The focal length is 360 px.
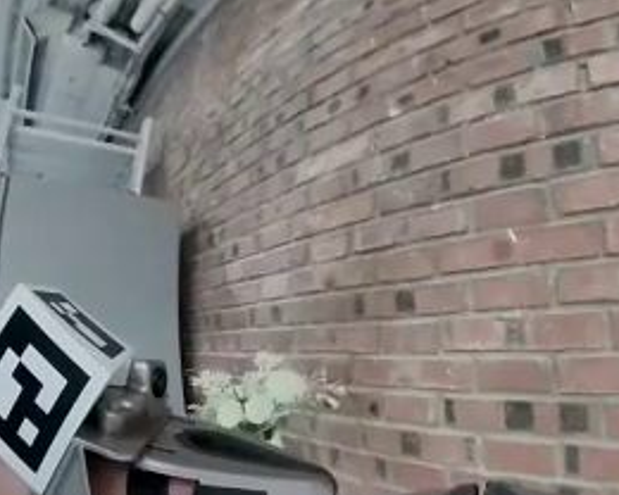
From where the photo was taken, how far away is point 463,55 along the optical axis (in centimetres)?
53.7

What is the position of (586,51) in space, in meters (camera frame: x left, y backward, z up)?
(-0.340, -0.373, 0.296)

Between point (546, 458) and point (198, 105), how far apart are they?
1.511 metres

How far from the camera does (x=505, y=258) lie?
0.429 metres

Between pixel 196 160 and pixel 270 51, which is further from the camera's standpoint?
pixel 196 160

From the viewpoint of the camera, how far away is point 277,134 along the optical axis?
3.040ft

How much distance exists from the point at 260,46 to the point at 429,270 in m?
0.930

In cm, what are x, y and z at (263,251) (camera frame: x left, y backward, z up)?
(10.7, -90.3, -0.8)

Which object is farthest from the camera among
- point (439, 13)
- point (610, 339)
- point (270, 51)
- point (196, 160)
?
point (196, 160)

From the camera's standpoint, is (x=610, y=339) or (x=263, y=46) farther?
(x=263, y=46)

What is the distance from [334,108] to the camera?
769mm

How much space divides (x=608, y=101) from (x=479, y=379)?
426 millimetres

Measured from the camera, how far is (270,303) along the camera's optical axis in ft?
2.815

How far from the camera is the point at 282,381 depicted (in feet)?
1.824

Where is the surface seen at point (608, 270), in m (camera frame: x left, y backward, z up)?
(-0.336, -0.317, -0.016)

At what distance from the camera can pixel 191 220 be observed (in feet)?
4.210

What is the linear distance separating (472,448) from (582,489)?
0.168 metres

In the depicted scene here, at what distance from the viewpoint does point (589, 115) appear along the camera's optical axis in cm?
36.1

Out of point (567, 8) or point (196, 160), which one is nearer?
point (567, 8)

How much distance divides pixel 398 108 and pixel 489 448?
0.581m

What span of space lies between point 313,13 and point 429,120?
1.877 ft

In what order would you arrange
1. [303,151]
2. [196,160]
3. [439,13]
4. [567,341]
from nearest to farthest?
[567,341] < [439,13] < [303,151] < [196,160]

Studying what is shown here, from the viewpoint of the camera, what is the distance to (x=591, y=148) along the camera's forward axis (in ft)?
1.162
